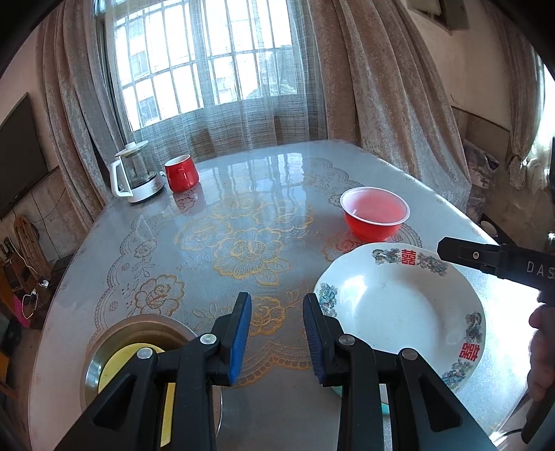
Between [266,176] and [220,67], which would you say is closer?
[266,176]

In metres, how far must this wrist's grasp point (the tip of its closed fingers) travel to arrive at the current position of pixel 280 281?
0.152

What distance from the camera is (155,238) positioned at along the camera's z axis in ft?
1.285

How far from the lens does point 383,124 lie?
0.739 meters

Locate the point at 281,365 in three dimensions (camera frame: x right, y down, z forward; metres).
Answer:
(0.005, 0.127, 0.194)

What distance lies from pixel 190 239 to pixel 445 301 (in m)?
0.413

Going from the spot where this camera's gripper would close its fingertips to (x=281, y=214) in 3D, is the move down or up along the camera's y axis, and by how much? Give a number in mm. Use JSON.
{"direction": "up", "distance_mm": 88}

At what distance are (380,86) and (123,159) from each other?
1.016 meters

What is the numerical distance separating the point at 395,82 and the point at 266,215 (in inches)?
34.47

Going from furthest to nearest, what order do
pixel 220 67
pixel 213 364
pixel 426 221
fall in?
1. pixel 220 67
2. pixel 426 221
3. pixel 213 364

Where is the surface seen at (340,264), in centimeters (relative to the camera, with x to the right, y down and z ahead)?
(7.2, 2.5, 23.0)

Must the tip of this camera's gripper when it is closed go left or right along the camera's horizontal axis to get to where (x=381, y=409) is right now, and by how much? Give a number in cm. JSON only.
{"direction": "right", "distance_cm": 3.0}

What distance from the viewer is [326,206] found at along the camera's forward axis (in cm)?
40.8

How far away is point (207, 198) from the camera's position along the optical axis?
1.625 feet

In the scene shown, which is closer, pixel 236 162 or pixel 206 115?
pixel 236 162

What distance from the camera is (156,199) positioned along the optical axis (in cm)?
53.8

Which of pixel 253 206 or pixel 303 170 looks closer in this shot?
pixel 253 206

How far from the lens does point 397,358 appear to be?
64 millimetres

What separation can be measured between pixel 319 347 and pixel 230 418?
0.527ft

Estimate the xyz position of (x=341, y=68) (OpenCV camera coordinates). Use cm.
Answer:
(29.5, -78.2, 68.8)

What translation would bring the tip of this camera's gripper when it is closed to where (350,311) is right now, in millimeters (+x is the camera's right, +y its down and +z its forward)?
(77, 37, 74)

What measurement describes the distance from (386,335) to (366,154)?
645mm

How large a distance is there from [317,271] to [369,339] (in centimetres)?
12.5

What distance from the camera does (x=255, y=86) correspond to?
851 mm

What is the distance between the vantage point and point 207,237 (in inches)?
14.71

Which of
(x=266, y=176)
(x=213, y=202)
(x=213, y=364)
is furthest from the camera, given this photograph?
(x=266, y=176)

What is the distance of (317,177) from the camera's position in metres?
0.518
